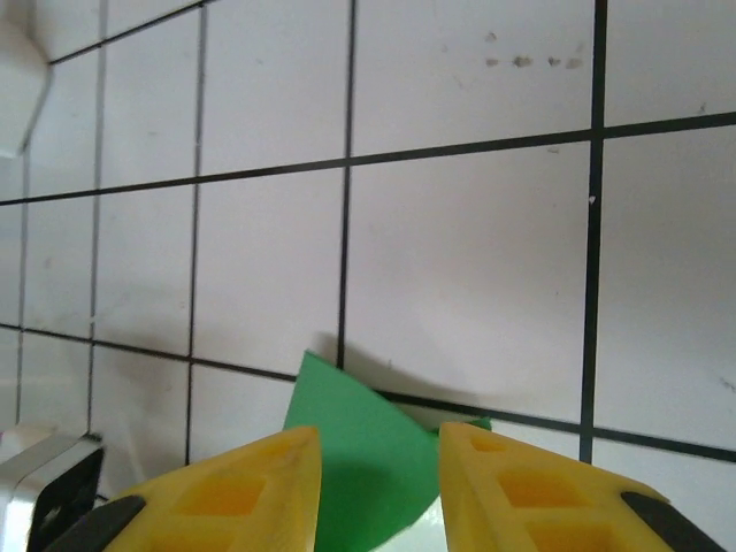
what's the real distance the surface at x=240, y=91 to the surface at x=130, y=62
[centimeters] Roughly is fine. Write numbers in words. Eleven centimetres
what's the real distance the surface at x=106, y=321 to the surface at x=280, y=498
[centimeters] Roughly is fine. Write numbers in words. Twenty-eight centimetres
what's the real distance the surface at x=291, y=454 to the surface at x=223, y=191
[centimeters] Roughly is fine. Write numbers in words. Nineteen centimetres
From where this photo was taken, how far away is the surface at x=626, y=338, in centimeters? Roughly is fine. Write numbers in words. Fifteen centimetres
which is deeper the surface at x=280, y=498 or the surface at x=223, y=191 The surface at x=223, y=191
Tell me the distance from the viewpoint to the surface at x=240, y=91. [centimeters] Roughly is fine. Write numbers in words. Twenty-four centimetres
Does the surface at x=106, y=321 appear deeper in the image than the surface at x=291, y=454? Yes
